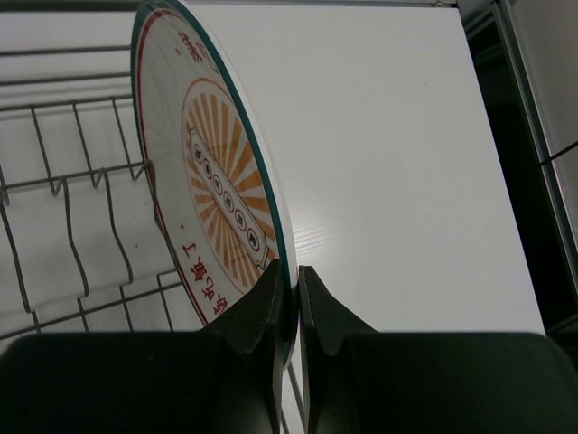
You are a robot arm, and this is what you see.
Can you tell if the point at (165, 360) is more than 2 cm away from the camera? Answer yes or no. Yes
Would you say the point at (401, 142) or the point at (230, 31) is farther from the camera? The point at (401, 142)
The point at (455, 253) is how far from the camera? About 44.1 cm
